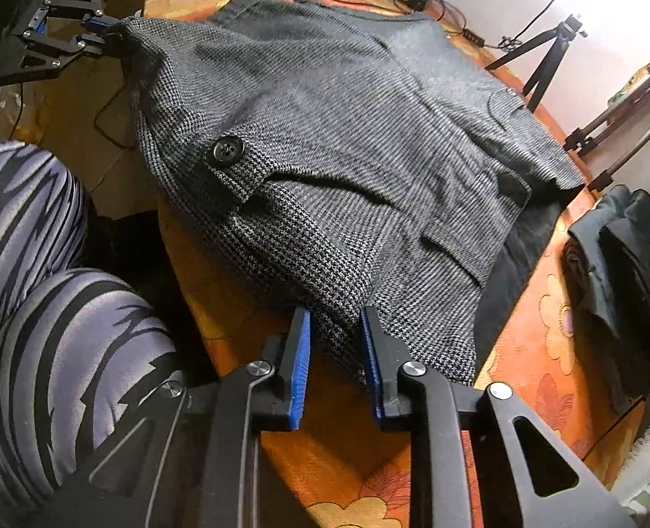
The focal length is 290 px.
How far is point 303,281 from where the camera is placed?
0.124 m

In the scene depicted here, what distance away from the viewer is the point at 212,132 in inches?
5.73

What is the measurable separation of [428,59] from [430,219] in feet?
0.780

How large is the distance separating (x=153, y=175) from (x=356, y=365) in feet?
0.484

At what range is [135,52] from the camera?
14.7cm

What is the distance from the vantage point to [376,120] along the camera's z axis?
0.651 ft

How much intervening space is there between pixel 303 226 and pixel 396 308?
0.065 m

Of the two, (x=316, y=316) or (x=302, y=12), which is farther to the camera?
(x=302, y=12)

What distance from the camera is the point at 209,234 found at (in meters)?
0.134

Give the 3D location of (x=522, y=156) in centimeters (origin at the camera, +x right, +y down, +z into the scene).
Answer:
(17.1, -9.0, 19.4)

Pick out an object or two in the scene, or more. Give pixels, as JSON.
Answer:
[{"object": "folded dark garment", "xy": [634, 264]}]

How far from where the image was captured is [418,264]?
169 millimetres

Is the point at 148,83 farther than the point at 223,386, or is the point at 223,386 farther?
the point at 148,83

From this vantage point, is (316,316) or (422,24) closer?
(316,316)

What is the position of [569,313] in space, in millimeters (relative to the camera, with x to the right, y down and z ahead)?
(243, 55, 208)

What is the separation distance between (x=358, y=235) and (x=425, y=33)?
0.361 m

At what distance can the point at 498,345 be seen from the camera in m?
0.178

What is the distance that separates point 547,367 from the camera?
183 mm
